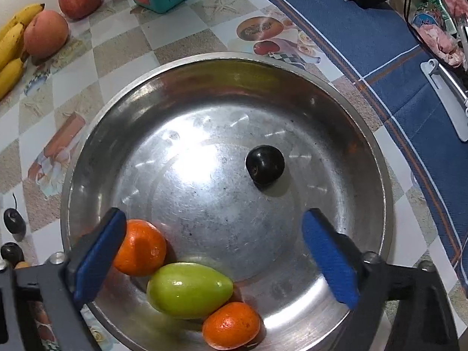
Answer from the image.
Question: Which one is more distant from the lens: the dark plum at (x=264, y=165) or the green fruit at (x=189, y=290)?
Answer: The dark plum sits farther back.

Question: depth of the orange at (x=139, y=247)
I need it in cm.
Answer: Maybe 12.6 cm.

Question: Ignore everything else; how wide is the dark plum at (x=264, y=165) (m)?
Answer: I'd say 0.027 m.

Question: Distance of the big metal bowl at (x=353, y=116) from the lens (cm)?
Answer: Close to 13.9 cm.

